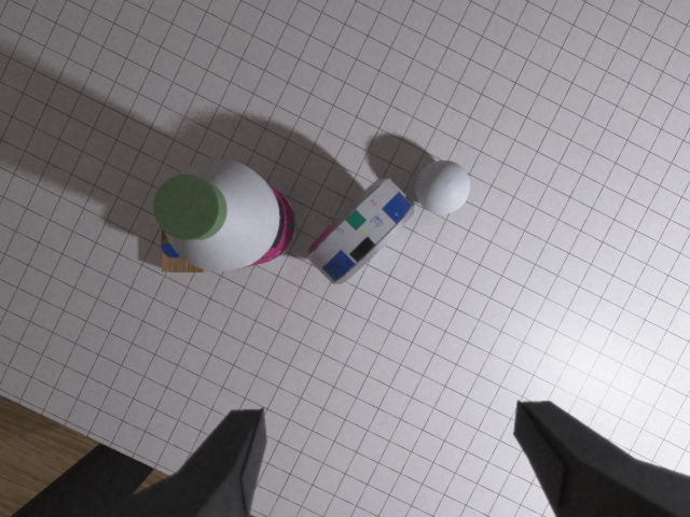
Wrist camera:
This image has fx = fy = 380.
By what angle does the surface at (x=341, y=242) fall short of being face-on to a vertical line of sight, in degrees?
23 deg
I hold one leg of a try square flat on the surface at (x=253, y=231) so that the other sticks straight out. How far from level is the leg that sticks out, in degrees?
33 deg
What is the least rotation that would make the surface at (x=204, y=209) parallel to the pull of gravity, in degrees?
90 deg
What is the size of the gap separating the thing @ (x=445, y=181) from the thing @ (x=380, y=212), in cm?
1.3 cm
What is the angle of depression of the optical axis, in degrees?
88 deg
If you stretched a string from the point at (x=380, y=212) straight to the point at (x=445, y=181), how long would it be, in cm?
7.2 cm
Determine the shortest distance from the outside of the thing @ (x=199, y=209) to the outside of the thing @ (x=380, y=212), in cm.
1.8 cm
